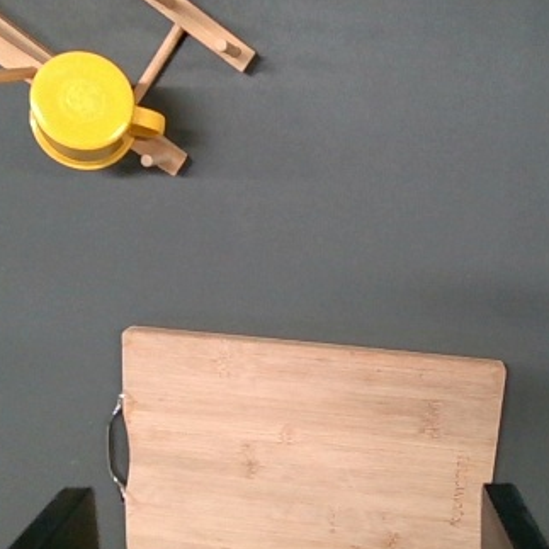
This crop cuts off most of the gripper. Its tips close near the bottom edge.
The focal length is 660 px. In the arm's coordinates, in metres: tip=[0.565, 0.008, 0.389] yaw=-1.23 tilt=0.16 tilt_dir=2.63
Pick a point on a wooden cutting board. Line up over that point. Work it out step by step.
Wooden cutting board: at (299, 466)
Spot straight below the gripper: (378, 261)
Offset right in the image: about -0.070 m
Offset up in the image: about -0.181 m
Image right, in the arm's axes = (cos(yaw), sin(yaw)) = (cos(-1.23), sin(-1.23)) = (0.334, -0.942)
Image up, in the arm's axes = (-sin(yaw), cos(yaw)) = (0.942, 0.334)
Move = offset right * image right + offset up * image up = -0.070 * (0.334, -0.942) + (-0.181) * (0.942, 0.334) = (-0.194, 0.005) m
New position = tip + move = (0.565, 0.008) + (-0.194, 0.005) = (0.371, 0.013) m
Distance to move = sqrt((-0.194)^2 + 0.005^2) = 0.194 m
Lined up already (within 0.02 m)? 0.194 >= 0.02, so no
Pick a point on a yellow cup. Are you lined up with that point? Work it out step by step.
Yellow cup: at (87, 118)
Spot straight below the gripper: (378, 261)
Offset right in the image: about -0.189 m
Offset up in the image: about 0.117 m
Image right, in the arm's axes = (cos(yaw), sin(yaw)) = (cos(-1.23), sin(-1.23)) = (0.334, -0.942)
Image up, in the arm's axes = (-sin(yaw), cos(yaw)) = (0.942, 0.334)
Move = offset right * image right + offset up * image up = -0.189 * (0.334, -0.942) + 0.117 * (0.942, 0.334) = (0.047, 0.217) m
New position = tip + move = (0.565, 0.008) + (0.047, 0.217) = (0.612, 0.225) m
Distance to move = sqrt(0.047^2 + 0.217^2) = 0.222 m
Lined up (within 0.02 m)? 0.222 >= 0.02, so no
